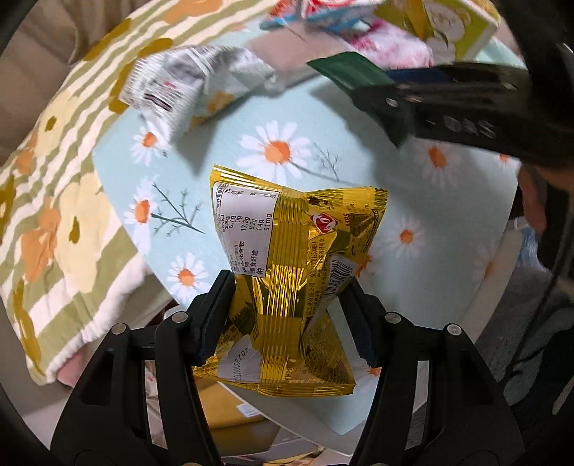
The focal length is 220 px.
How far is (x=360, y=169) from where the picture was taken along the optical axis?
0.569ft

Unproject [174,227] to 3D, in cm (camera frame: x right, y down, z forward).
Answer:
(-9.4, 0.7, 16.8)

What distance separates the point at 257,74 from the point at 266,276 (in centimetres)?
15.8

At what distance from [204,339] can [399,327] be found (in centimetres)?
6.9

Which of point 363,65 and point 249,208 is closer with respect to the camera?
point 249,208

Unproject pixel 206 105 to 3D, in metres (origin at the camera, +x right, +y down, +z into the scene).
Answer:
(-0.062, -0.089, 0.148)

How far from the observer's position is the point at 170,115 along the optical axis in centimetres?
11.9

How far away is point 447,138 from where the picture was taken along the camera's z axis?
0.231 feet

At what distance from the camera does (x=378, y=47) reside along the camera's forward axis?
0.561 feet

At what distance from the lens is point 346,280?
0.090m

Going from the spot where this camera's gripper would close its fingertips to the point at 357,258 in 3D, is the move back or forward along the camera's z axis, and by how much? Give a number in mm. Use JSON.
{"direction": "back", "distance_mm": 43}

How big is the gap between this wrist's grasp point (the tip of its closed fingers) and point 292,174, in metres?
0.083

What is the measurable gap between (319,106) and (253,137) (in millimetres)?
67

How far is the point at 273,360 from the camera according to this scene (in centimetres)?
8.3

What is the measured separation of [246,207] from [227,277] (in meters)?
0.034

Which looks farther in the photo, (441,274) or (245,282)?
(441,274)

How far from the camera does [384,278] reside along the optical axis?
0.160 meters

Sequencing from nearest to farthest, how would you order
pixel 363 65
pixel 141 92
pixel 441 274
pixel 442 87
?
pixel 442 87
pixel 141 92
pixel 363 65
pixel 441 274

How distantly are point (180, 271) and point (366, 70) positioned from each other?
218 mm

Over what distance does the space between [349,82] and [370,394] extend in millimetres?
255

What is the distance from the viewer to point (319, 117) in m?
0.181

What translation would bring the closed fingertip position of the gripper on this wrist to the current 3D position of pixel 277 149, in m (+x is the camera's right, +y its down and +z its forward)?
(-0.007, -0.093, 0.046)

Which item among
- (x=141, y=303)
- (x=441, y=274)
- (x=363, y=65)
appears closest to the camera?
(x=363, y=65)

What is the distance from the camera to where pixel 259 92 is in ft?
0.608

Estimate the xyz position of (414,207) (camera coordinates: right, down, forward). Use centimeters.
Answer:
(10.9, -1.1, 16.8)

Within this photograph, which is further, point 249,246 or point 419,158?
point 419,158

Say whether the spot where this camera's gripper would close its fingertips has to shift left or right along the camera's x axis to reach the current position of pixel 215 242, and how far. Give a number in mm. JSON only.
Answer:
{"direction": "left", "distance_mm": 55}
